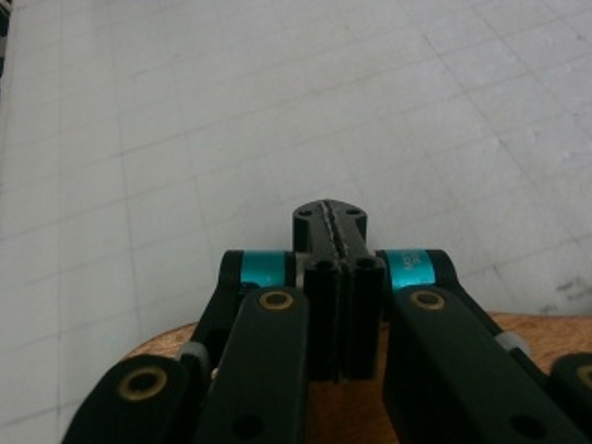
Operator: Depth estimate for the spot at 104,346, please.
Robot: About 10.9 cm
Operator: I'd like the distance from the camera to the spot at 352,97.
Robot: About 14.2 cm
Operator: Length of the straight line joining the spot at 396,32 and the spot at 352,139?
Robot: About 5.6 cm
